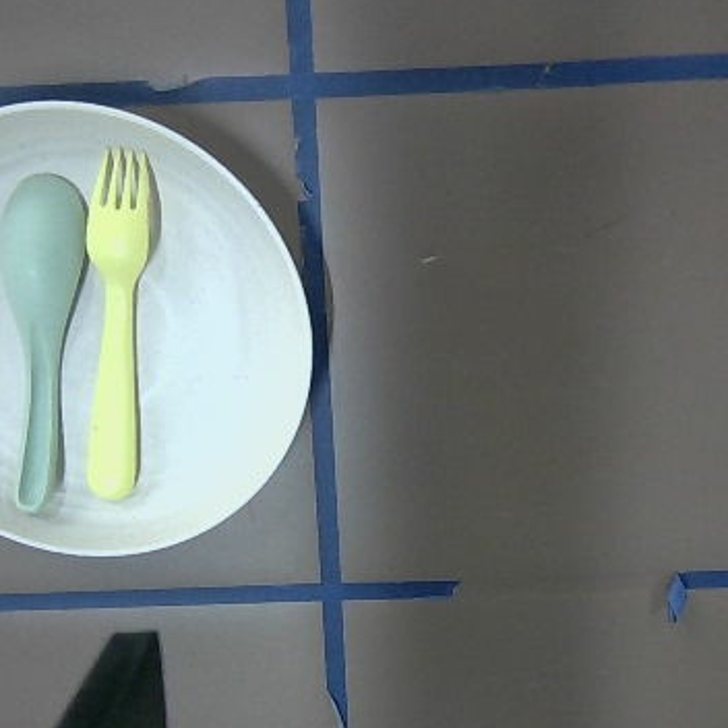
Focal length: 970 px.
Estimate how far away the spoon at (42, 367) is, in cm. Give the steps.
Actual size ≈ 14.9 cm
Endpoints: (42, 174), (42, 509)
Size in pixels = 509 − 174 = 335 px
Distance = focal length × actual size / size in pixels = 970 × 14.9 / 335 = 43.1 cm
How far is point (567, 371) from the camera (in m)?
0.437
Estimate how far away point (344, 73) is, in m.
0.396
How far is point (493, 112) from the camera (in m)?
0.400
